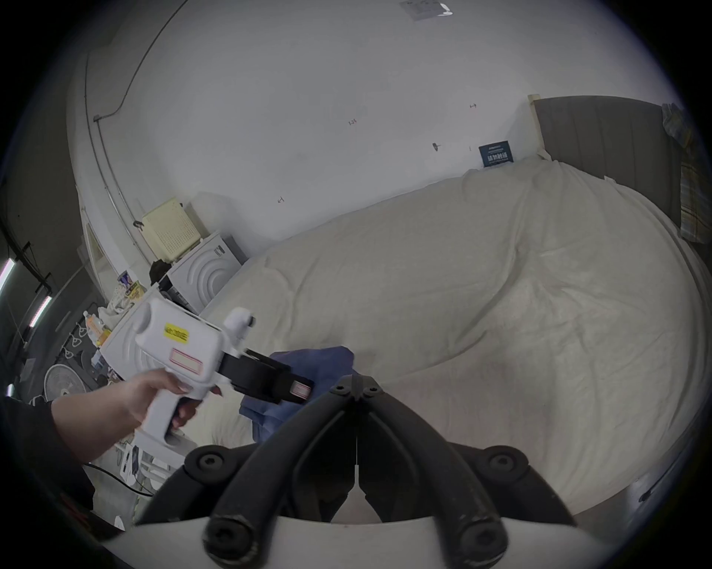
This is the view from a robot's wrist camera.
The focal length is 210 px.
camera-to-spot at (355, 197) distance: 1.142 m
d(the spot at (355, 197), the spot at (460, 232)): 0.809 m
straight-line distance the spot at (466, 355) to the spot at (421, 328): 0.089 m
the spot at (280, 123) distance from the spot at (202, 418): 1.386 m
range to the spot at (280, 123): 0.925 m
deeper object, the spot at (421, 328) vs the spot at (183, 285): the spot at (183, 285)
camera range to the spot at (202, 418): 0.377 m
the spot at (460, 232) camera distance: 0.474 m
